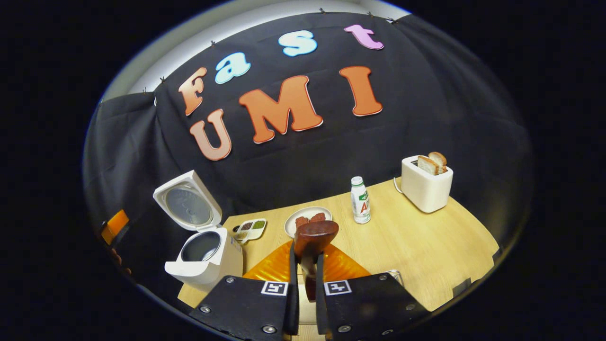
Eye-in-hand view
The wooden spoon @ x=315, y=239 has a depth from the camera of 3.6 inches.
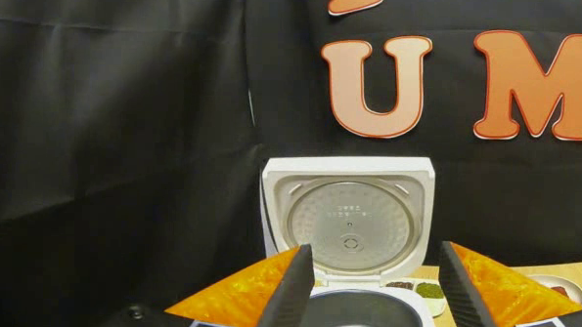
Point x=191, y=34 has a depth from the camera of 32.2 inches.
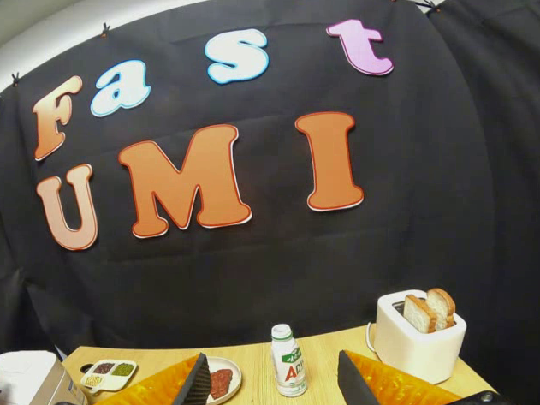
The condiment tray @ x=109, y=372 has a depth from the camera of 20.8 inches.
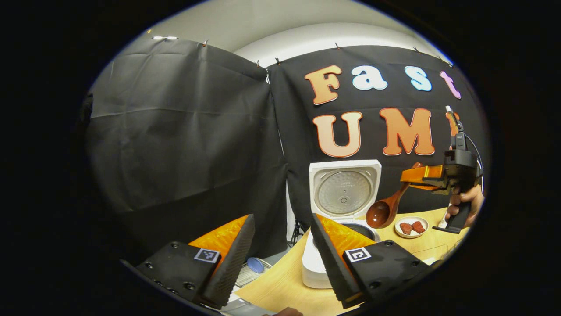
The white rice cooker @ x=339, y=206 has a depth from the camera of 17.8 inches.
